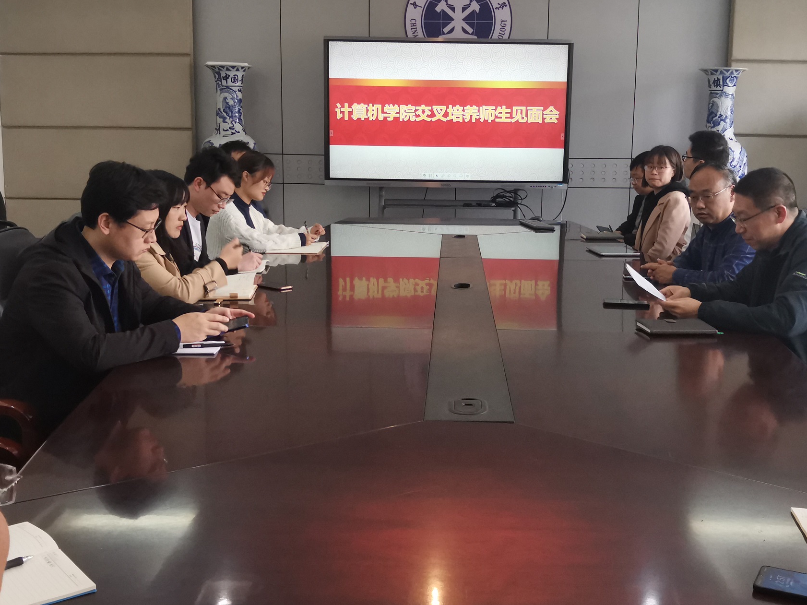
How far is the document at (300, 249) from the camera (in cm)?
532.5
